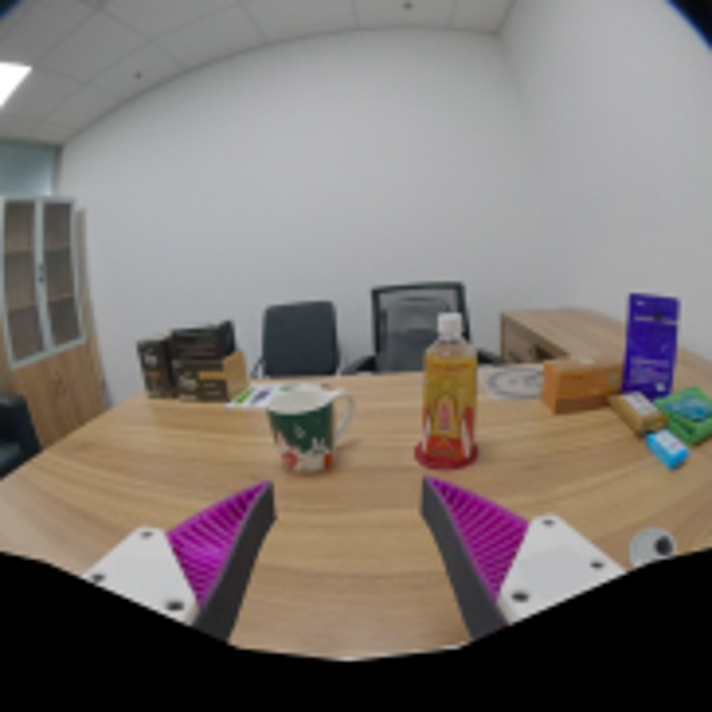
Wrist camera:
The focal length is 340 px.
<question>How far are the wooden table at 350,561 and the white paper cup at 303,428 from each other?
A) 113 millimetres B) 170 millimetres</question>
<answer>B</answer>
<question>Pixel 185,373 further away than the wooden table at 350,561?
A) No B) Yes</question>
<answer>B</answer>
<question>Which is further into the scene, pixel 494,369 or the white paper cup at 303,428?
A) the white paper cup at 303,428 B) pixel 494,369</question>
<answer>B</answer>
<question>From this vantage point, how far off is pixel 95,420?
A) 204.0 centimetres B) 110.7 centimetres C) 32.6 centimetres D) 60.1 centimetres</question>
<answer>D</answer>
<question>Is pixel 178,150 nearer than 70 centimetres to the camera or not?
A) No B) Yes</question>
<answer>A</answer>
